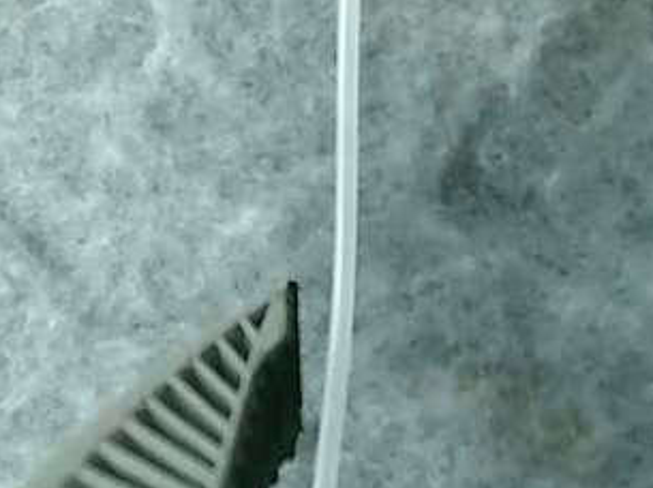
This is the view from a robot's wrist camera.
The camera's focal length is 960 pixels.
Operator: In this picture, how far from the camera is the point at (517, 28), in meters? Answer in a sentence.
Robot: The depth of the point at (517, 28) is 0.127 meters.
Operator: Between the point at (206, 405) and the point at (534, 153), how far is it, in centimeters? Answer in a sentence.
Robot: Measured point to point, the point at (534, 153) and the point at (206, 405) are 5.4 centimeters apart.
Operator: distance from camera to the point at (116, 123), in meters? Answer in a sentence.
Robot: The point at (116, 123) is at a depth of 0.140 meters.
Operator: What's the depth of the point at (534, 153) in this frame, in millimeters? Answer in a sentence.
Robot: The camera is separated from the point at (534, 153) by 126 millimeters.
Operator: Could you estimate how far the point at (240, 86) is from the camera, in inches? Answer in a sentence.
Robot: In camera coordinates, the point at (240, 86) has a depth of 5.3 inches.
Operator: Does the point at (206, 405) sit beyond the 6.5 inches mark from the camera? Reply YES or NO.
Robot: NO
